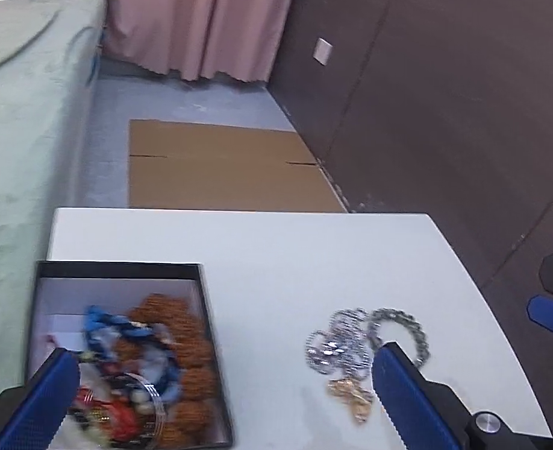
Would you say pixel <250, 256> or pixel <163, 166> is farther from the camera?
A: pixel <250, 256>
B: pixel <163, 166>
B
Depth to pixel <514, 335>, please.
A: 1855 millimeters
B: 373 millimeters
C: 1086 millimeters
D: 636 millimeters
D
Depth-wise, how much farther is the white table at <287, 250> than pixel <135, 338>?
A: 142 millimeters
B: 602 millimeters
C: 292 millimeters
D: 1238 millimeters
A
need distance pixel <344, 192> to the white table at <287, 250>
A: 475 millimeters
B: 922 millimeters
B
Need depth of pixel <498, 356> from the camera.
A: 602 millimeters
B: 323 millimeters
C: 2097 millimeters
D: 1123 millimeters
B
